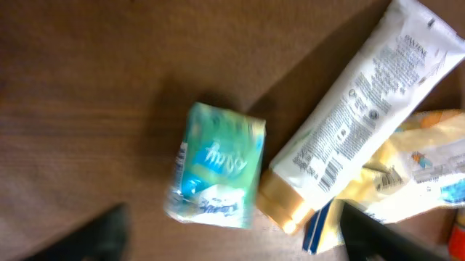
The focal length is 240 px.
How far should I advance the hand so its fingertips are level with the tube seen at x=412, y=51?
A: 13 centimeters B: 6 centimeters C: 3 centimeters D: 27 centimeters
A
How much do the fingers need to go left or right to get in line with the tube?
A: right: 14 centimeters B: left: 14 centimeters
A
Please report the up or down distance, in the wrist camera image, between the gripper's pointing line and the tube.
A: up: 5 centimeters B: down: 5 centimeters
A
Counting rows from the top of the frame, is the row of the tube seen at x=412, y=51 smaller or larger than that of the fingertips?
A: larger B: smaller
B
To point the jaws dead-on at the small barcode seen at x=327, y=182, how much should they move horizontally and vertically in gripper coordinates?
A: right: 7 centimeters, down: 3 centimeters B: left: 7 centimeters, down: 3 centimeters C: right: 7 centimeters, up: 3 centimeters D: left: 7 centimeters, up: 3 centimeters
A
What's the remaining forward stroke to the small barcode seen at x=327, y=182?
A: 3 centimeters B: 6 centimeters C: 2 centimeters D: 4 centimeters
B
